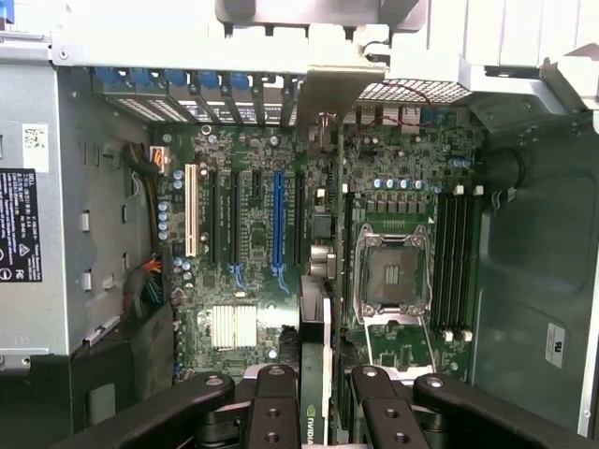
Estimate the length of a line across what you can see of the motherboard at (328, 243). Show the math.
Actual size ≈ 31.2 cm
Opposite edges: (160, 243), (474, 243)
Size in pixels = 474 − 160 = 314 px
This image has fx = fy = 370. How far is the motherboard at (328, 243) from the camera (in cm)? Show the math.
Depth = focal length × actual size ÷ size in pixels = 370 × 31.2 ÷ 314 = 36.8 cm
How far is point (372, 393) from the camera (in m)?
0.10
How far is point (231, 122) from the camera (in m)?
0.33
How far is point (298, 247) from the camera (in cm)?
36.1
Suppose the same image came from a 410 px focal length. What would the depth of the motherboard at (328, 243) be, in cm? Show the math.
Depth = focal length × actual size ÷ size in pixels = 410 × 31.2 ÷ 314 = 40.7 cm
